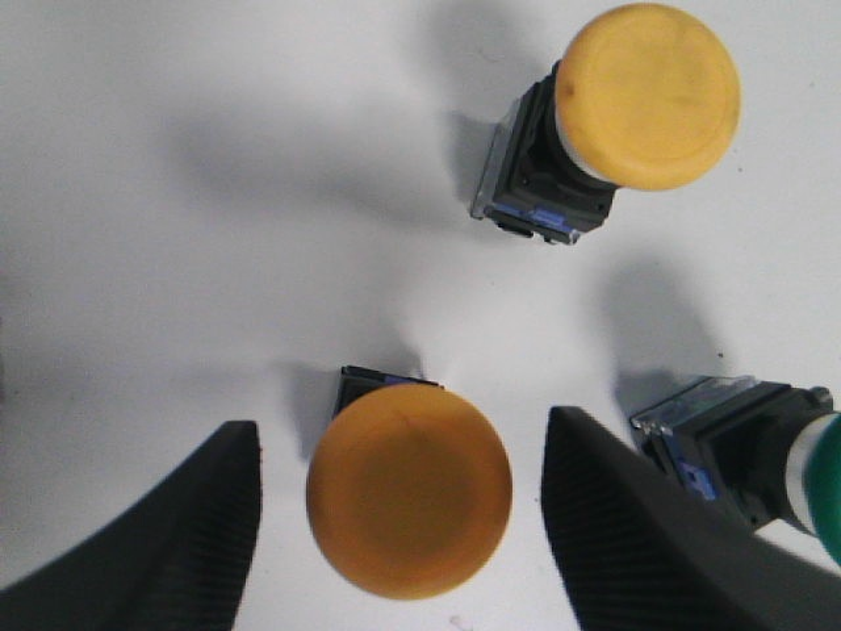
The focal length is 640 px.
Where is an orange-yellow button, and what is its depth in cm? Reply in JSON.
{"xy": [408, 488], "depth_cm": 12.0}
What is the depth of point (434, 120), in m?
0.209
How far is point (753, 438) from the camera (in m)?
0.161
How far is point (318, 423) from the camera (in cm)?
19.9
